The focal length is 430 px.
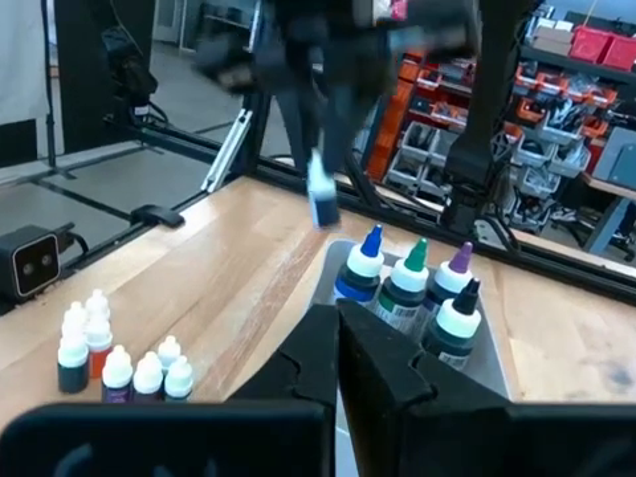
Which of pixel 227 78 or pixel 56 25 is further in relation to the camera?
pixel 56 25

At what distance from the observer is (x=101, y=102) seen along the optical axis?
2.674m

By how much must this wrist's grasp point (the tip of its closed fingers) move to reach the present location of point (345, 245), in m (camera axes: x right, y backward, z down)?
(0.021, -0.292, -0.012)

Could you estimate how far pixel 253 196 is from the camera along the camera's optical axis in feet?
2.152

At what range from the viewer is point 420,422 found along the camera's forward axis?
0.178 feet

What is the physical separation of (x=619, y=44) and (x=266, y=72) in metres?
2.209

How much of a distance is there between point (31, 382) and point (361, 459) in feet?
0.927

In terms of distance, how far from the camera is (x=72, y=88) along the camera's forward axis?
2403 mm

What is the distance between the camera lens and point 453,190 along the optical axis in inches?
26.56

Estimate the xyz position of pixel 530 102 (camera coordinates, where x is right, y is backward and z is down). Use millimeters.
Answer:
(999, -2064, -640)

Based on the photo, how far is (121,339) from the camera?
329 mm

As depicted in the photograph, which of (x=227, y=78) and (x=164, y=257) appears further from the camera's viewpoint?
(x=164, y=257)

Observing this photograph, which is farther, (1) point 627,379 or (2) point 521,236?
(2) point 521,236

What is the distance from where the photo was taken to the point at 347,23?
0.824 feet

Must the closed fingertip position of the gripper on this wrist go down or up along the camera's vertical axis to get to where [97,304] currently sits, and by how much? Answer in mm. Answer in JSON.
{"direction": "down", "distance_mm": 28}

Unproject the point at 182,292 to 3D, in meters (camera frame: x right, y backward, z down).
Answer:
(-0.130, -0.402, 0.051)

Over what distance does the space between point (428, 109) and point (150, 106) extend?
1.799m

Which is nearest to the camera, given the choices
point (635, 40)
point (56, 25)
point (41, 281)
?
point (41, 281)

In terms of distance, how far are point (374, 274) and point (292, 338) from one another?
273 millimetres

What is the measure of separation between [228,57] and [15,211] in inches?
84.08

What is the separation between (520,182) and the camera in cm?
213.8

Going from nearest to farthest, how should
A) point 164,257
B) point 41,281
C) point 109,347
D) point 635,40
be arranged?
point 109,347 → point 41,281 → point 164,257 → point 635,40

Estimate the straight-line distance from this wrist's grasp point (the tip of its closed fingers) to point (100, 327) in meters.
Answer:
0.231

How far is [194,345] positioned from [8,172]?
2.456 m

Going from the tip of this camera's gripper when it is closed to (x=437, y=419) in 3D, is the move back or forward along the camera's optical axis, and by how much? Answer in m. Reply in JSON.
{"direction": "back", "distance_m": 0.059}

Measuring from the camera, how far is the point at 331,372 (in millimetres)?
67

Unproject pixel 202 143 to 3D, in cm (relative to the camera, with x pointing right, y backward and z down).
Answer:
(-21.0, -76.0, -17.1)
